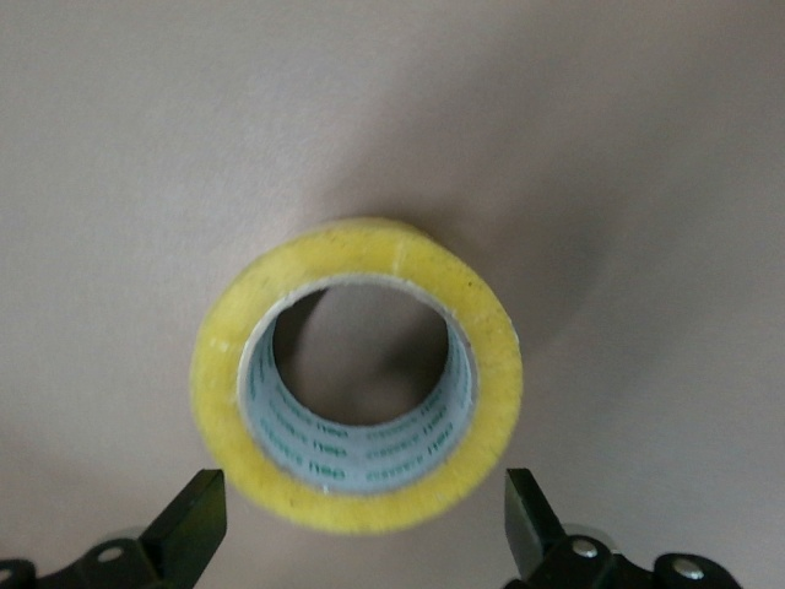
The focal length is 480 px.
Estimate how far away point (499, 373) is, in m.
0.157
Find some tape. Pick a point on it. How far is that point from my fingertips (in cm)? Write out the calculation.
Where the fingertips would meet: pixel (366, 479), depth ~ 16.4 cm
Tape: pixel (328, 475), depth ~ 16.9 cm
Forward = object depth - fingertip depth = 16.9 - 16.4 = 0.5 cm
Right of the fingertips ~ -1.4 cm
Down from the fingertips ~ 0.0 cm
Distance = sqrt(forward**2 + right**2 + down**2) = sqrt(0.5**2 + (-1.4)**2 + 0.0**2) = 1.5 cm
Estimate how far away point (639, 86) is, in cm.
18.3
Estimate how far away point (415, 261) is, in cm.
14.9
